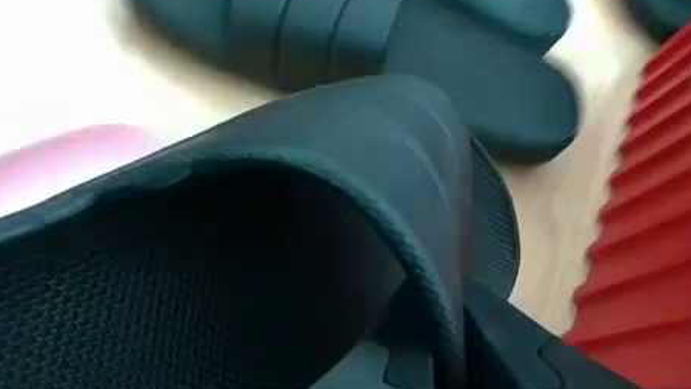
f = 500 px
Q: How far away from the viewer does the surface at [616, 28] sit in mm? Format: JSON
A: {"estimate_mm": 396}
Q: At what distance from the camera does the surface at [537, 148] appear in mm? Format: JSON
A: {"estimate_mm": 271}
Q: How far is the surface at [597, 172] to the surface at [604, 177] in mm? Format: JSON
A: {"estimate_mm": 5}
